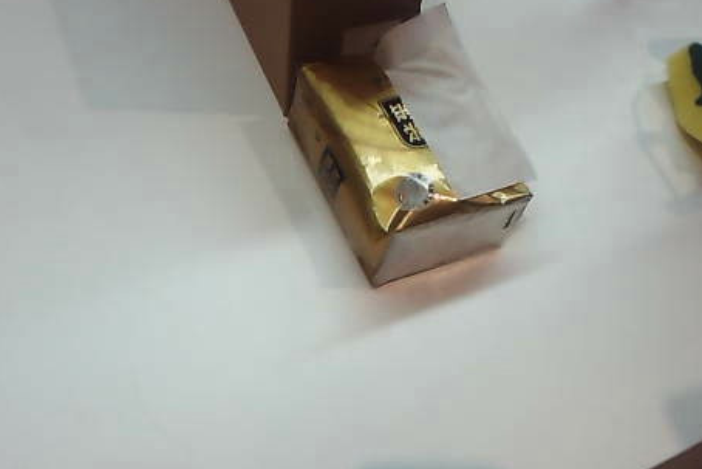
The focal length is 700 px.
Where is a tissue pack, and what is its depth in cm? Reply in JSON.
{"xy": [404, 215], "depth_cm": 39.2}
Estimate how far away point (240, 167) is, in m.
0.461
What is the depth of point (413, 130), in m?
0.413
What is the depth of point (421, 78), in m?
0.435
